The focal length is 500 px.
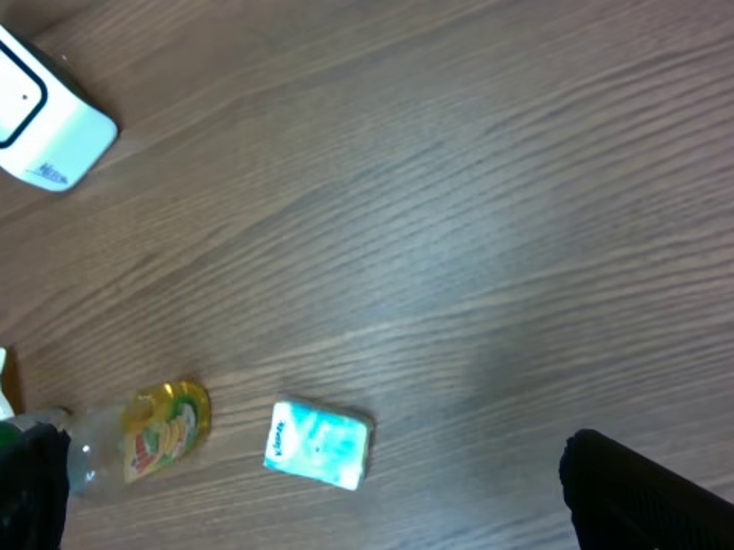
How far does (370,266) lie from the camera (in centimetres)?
39.3

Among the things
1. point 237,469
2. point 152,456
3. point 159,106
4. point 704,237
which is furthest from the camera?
point 159,106

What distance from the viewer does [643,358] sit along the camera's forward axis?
356mm

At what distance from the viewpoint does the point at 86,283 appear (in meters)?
0.439

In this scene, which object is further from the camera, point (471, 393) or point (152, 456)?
point (471, 393)

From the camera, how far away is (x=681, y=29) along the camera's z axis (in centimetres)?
36.3

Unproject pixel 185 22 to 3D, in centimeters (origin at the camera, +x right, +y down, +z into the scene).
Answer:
(-16.4, -22.9, 43.4)

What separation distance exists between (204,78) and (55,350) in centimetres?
28.7

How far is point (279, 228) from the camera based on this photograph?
408 mm

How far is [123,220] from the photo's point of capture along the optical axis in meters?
0.435

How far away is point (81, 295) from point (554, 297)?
406mm

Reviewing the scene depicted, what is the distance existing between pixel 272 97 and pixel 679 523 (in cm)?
41.0

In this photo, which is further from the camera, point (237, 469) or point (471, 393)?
point (237, 469)

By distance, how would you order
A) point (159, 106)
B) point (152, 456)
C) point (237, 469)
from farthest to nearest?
point (159, 106) > point (237, 469) > point (152, 456)

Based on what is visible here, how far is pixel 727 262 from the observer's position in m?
0.351

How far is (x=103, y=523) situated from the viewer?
425mm

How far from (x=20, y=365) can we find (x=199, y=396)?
200 millimetres

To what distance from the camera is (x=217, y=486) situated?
40.7 centimetres

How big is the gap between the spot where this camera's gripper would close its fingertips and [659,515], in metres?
0.054

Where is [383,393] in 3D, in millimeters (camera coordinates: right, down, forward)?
(12, 92, 386)

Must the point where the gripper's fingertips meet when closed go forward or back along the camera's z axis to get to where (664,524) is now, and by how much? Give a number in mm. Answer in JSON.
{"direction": "back", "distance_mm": 22}

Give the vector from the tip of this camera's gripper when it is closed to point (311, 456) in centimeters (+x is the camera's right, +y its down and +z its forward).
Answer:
(-3.4, 10.0, 27.1)

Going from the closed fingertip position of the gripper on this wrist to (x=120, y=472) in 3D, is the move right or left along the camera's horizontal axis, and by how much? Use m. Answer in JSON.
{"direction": "left", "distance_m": 0.147}

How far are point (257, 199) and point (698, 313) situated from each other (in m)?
0.334

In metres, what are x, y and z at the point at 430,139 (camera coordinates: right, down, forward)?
(0.049, -0.105, 0.390)

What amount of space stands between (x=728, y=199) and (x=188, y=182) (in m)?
0.408
